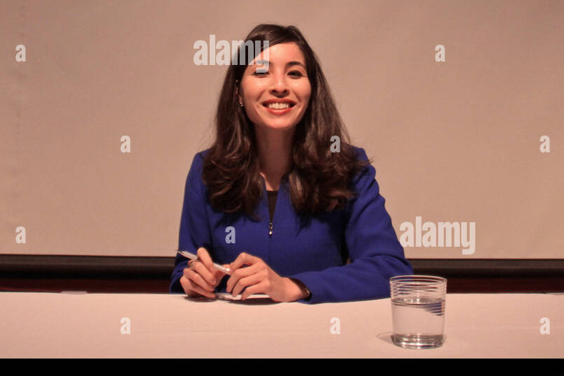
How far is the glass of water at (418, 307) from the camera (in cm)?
97.3
